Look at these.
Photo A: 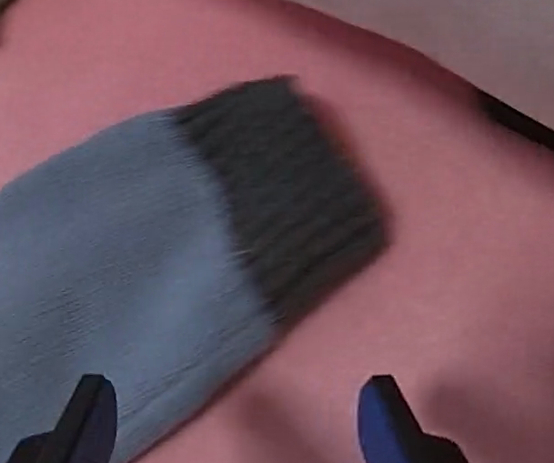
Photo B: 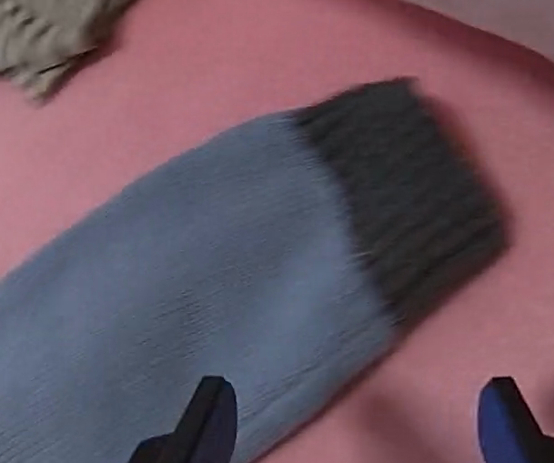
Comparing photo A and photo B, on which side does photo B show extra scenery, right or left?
left

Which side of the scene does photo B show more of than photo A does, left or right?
left

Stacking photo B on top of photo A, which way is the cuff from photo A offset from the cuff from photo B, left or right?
left

